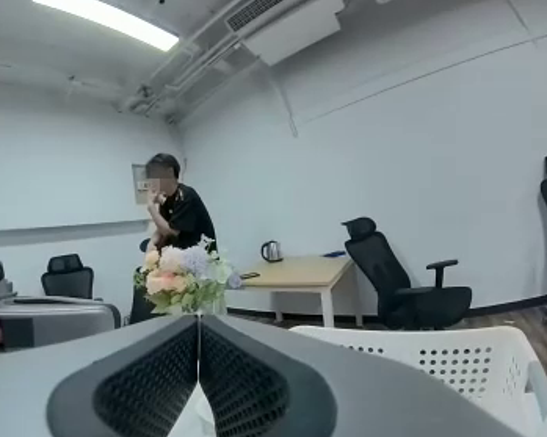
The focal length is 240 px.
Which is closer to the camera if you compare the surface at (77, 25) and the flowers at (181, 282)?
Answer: the flowers at (181, 282)
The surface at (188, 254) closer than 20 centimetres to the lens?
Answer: no
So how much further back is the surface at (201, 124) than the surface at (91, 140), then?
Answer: 105 centimetres
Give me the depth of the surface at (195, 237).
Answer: 151 centimetres
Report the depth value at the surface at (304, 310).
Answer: 273 centimetres
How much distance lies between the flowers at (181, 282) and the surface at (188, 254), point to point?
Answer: 8 centimetres
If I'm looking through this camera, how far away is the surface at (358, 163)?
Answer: 236 centimetres
